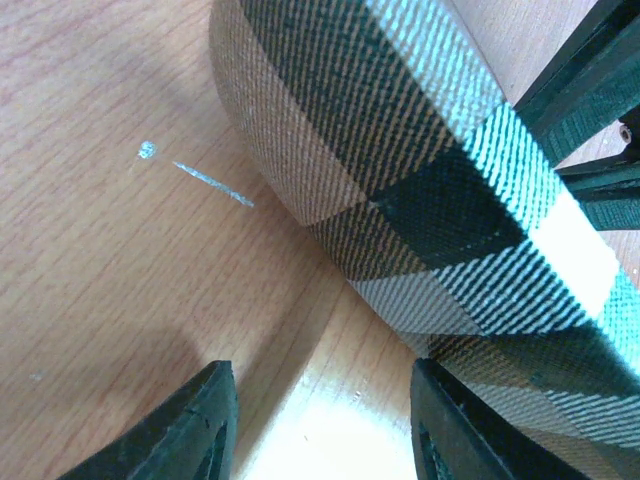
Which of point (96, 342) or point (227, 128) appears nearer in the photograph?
point (96, 342)

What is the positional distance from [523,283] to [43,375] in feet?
0.316

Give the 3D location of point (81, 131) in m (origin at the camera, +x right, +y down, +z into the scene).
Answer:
(-0.057, -0.027, 0.094)

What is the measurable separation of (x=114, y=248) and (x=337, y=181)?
2.29 inches

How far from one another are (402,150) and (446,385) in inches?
1.83

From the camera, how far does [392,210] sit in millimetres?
68

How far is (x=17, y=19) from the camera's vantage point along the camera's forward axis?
9.1 cm

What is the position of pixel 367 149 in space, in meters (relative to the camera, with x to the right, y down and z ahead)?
(0.008, -0.015, 0.063)

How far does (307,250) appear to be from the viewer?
0.119 meters

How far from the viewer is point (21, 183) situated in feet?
0.284

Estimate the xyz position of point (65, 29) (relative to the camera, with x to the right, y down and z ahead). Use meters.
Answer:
(-0.062, -0.053, 0.096)

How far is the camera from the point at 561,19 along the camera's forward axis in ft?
0.726

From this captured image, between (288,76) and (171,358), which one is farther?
(171,358)

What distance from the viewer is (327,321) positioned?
11.8 centimetres

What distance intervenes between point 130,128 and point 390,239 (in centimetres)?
7.3

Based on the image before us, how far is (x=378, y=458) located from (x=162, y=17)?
0.472ft

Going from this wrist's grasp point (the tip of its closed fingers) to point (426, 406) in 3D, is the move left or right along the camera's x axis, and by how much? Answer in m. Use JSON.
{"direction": "right", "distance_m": 0.022}

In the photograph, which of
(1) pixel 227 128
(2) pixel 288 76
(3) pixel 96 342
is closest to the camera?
(2) pixel 288 76

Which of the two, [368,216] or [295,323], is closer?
[368,216]

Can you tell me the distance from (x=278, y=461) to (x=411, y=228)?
0.249ft

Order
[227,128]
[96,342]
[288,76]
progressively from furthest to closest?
1. [227,128]
2. [96,342]
3. [288,76]

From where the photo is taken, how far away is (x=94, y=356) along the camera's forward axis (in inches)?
3.47

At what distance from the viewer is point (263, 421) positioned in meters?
0.104

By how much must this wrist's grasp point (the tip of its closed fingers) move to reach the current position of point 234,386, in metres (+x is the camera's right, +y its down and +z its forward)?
(-0.023, 0.003, 0.006)

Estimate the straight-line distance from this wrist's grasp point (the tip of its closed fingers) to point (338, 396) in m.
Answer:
0.024

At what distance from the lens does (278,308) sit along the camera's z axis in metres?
0.111

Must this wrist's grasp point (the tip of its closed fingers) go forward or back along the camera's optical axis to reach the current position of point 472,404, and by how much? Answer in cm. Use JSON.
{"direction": "back", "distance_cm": 2.7}
